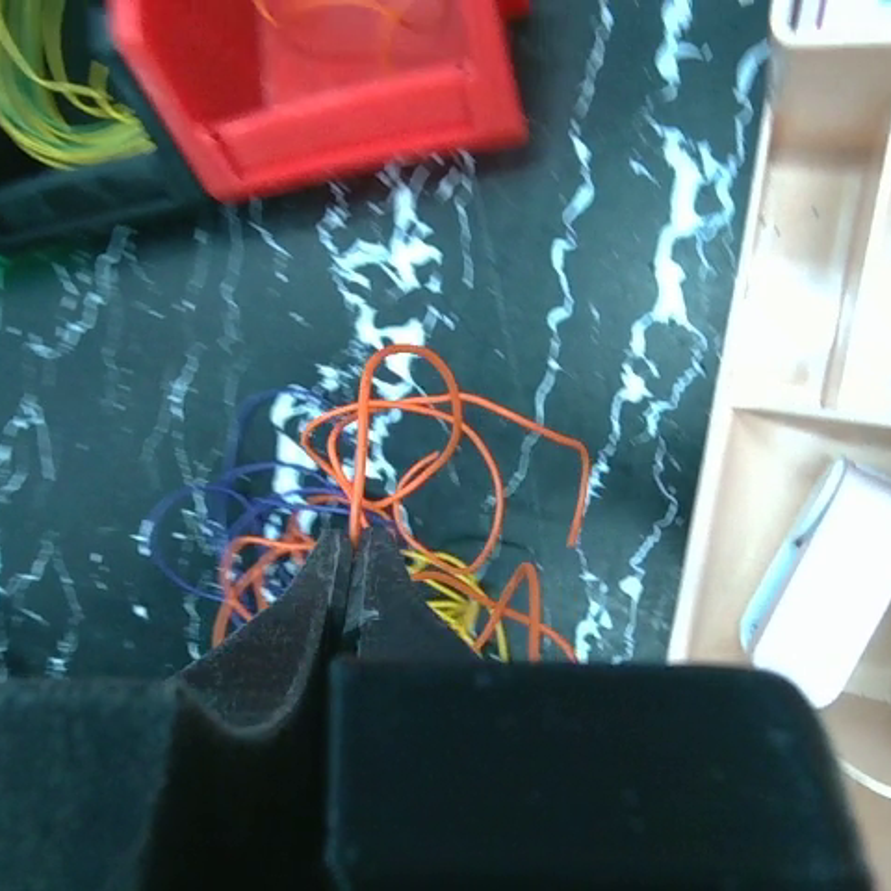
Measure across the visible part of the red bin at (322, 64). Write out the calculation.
Physical size ≈ 12.4 cm
Edges: (151, 100), (518, 100)
Size in the image = 518 − 151 = 367 px
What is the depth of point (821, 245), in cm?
24.0
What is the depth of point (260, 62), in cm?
31.7
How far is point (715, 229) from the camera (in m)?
0.263
